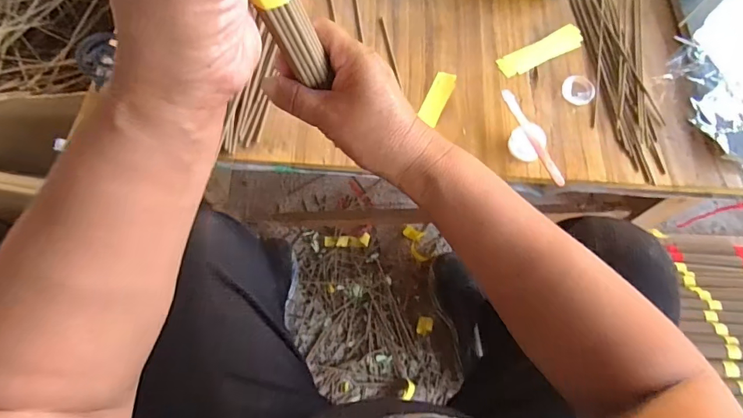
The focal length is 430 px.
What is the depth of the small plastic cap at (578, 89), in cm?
52.7
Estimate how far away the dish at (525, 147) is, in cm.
47.7
